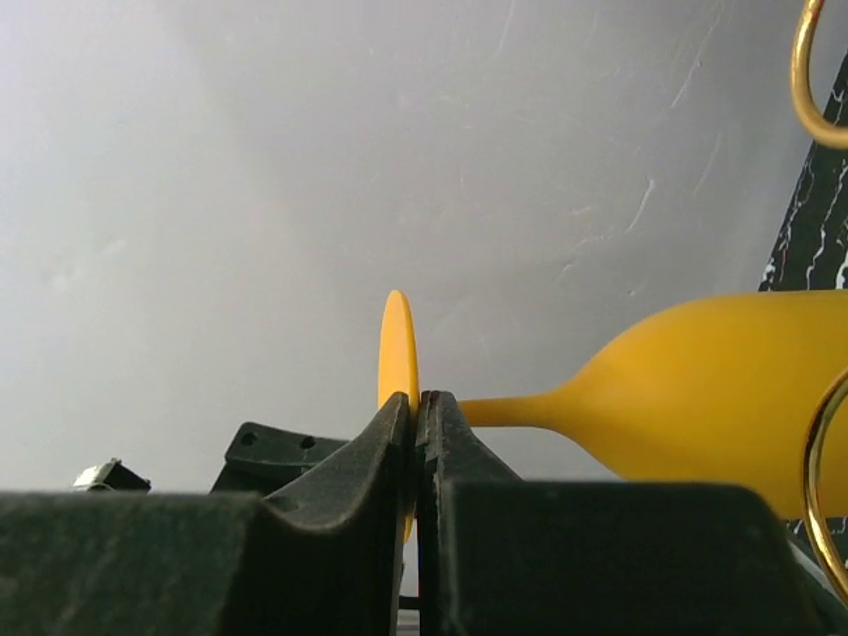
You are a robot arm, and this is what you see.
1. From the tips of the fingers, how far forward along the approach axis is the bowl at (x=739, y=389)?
0.5 centimetres
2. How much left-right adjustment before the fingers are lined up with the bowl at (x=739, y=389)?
9.3 centimetres to the right
